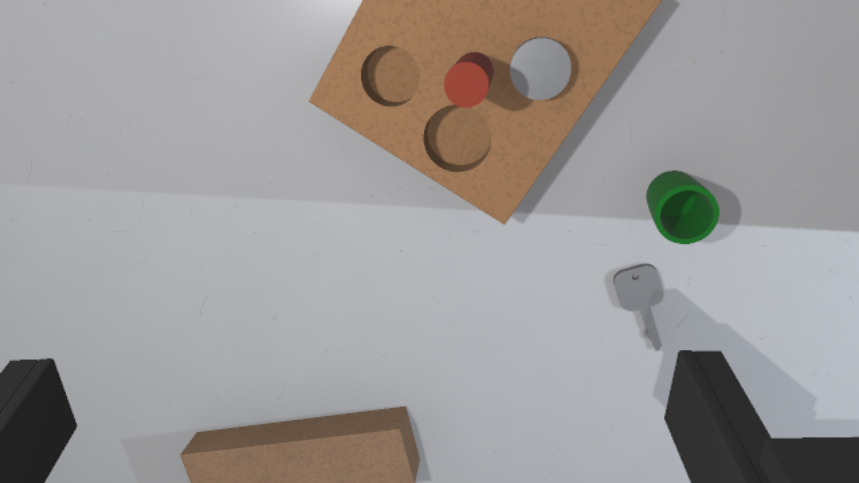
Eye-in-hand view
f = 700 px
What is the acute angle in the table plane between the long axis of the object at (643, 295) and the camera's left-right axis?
Around 70 deg
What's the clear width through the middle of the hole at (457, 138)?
Around 3.7 cm
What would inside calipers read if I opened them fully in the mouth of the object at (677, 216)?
Around 2.7 cm
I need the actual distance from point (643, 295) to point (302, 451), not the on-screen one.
Around 24.1 cm
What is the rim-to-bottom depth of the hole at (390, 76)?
Around 1.7 cm
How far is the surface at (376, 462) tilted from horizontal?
Around 0 deg
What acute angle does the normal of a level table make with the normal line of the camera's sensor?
Around 21 deg
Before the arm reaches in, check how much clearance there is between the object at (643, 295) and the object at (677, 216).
Around 2.9 cm
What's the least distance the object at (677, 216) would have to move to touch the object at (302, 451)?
Around 20.3 cm
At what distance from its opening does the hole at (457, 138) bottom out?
Around 1.7 cm
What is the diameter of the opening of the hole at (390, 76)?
Around 3.2 cm
